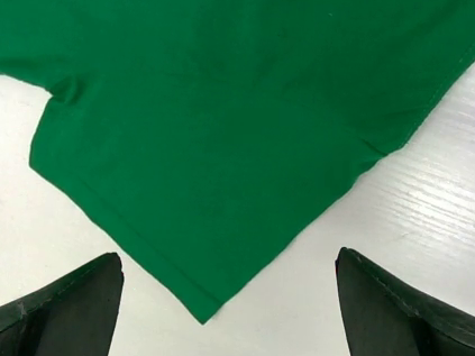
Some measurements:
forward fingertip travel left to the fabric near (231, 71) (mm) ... 130
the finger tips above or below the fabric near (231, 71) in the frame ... below
